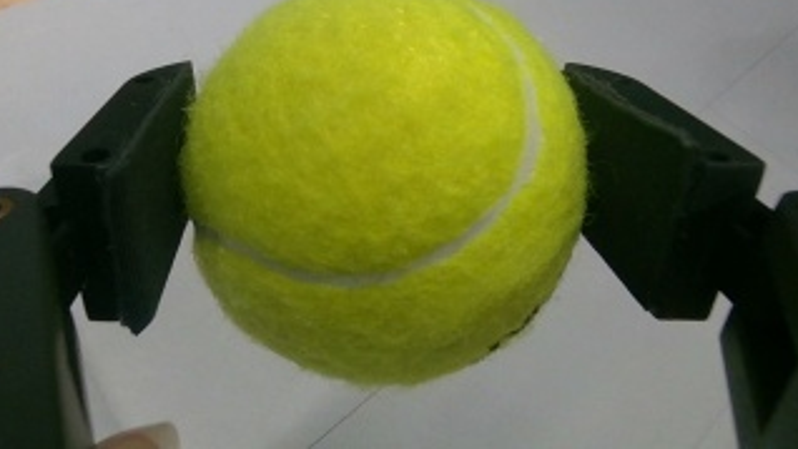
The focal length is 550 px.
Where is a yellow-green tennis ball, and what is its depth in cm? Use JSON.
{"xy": [382, 154], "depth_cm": 7.5}
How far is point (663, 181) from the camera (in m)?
0.081
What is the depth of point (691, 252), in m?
0.079
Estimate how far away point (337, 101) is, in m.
0.078
